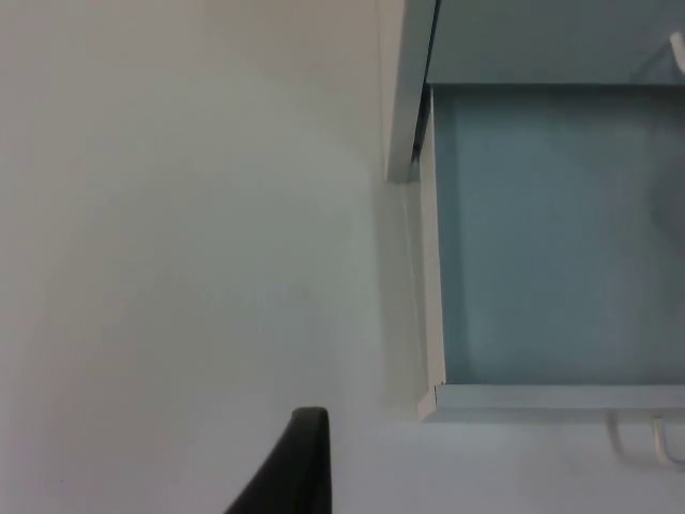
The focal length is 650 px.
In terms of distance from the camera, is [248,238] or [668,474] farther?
[248,238]

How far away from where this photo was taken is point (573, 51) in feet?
1.148

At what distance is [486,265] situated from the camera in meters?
0.431

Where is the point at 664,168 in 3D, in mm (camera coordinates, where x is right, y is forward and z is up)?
(217, 454, 69)

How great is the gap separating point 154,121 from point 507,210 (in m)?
0.265

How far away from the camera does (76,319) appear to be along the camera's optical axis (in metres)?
0.419

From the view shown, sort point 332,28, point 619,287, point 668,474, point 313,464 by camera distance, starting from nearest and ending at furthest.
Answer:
point 313,464, point 668,474, point 619,287, point 332,28

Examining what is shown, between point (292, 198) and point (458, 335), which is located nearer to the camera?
point (458, 335)

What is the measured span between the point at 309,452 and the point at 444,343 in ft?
1.003

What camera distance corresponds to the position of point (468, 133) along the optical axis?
0.464 m

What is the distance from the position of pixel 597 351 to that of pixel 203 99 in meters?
0.331

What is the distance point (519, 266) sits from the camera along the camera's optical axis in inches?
16.97

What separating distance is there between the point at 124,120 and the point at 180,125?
0.137 ft

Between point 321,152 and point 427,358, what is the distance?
17.1 centimetres

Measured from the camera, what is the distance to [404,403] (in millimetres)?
394

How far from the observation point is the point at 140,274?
43.3cm

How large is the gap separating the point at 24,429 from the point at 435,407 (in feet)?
0.791

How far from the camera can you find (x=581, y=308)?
41.8 centimetres

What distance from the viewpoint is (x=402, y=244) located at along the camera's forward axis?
44.3 cm

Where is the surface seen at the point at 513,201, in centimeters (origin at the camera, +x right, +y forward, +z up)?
(11.3, 44.9, 4.6)

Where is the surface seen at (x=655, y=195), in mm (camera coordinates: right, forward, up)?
(210, 450, 50)

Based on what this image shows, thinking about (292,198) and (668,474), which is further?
(292,198)

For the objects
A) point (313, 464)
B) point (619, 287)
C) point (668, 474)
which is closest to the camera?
point (313, 464)
